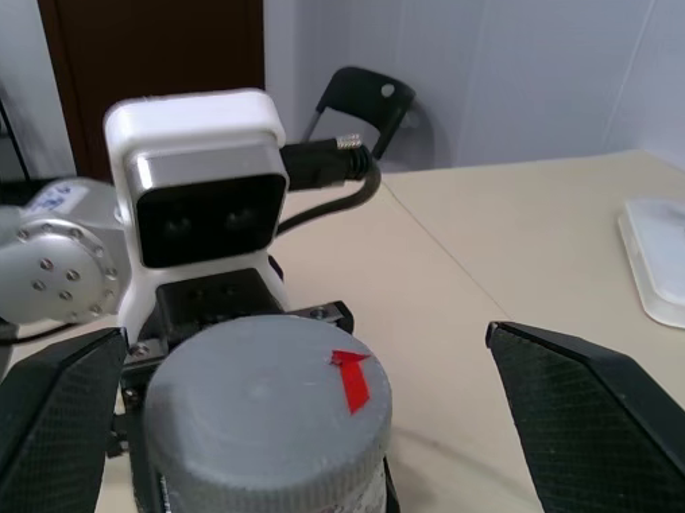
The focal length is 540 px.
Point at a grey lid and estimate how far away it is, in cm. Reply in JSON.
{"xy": [255, 435], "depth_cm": 9.2}
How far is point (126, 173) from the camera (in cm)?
13.4
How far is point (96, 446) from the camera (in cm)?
8.2
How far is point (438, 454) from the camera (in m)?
0.334
